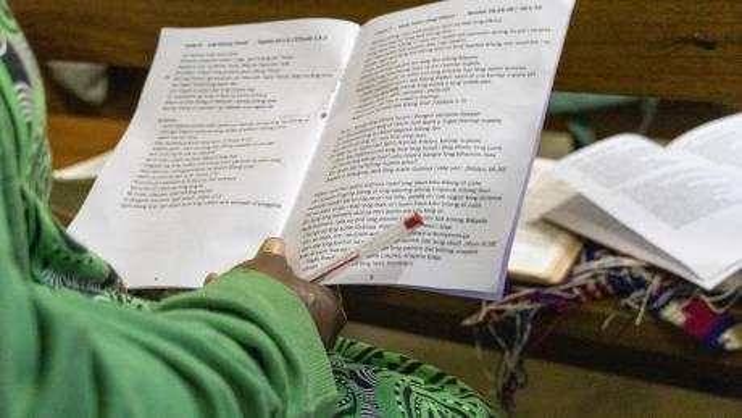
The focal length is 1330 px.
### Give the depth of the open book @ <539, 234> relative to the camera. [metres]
approximately 1.40 m

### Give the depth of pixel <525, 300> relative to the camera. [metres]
approximately 1.37 m

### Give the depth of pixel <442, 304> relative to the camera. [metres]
approximately 1.41 m

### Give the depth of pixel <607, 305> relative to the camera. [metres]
approximately 1.34 m

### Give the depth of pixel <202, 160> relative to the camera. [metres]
approximately 1.23 m

